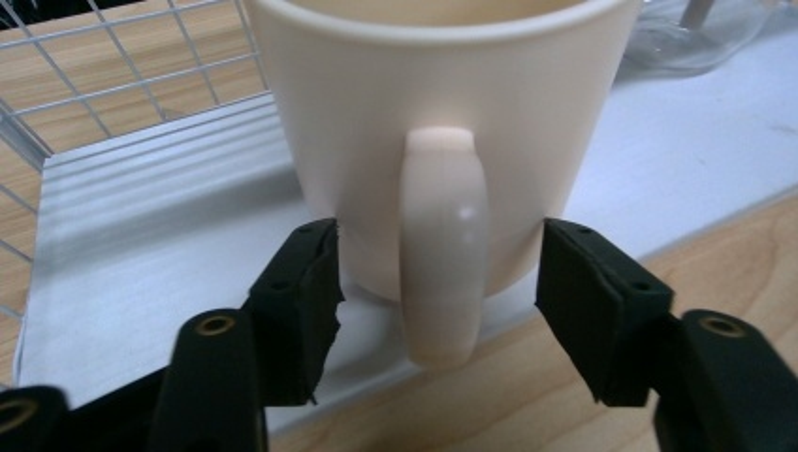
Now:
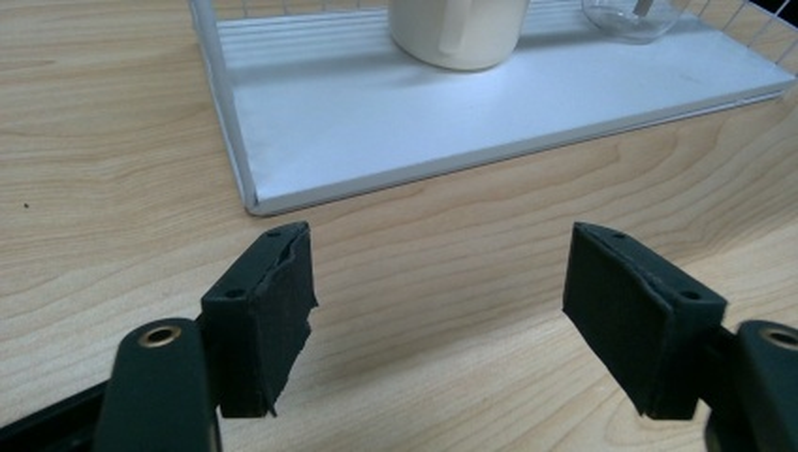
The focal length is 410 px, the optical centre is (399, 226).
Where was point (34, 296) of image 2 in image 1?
out of view
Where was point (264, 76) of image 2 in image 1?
[95, 247]
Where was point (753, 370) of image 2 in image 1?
on the gripper
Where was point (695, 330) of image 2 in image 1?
on the gripper
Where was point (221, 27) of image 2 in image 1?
[60, 160]
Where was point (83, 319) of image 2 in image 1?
out of view
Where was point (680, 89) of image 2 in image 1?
[774, 155]
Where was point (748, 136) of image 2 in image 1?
out of view
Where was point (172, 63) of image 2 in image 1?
[2, 219]
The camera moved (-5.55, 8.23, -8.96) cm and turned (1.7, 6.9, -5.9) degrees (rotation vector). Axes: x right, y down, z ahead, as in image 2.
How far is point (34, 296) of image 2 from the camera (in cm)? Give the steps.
Same point in image 1: out of view, so can't triangulate
Depth: about 15.2 cm
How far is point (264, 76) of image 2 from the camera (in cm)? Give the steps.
Same point in image 1: (95, 247)
Lens distortion: small
With the camera's turn undone = (95, 247) rotated by (-1.7, -6.9, 5.9) degrees = (9, 225)
Disparity in x = 9 - 264 = -255 px
Pixels from centre = 9 - 399 = -390 px
Depth = (focal length * move right - pixels from centre * move ahead) / disparity = (410 * (-5.55) - (-390) * (-8.96)) / (-255) = (-2275.5 - 3494.4) / (-255) = -5769.9 / (-255) = 22.6 cm
